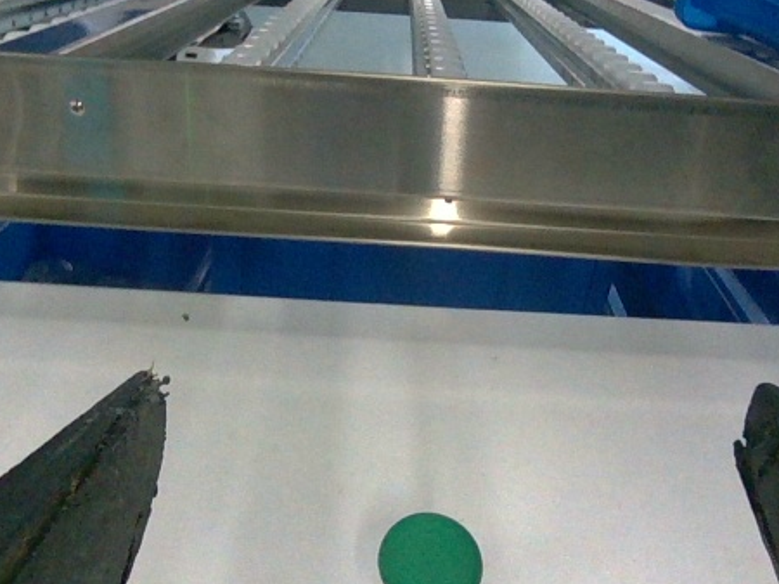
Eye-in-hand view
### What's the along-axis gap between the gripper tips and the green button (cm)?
approximately 8.1 centimeters

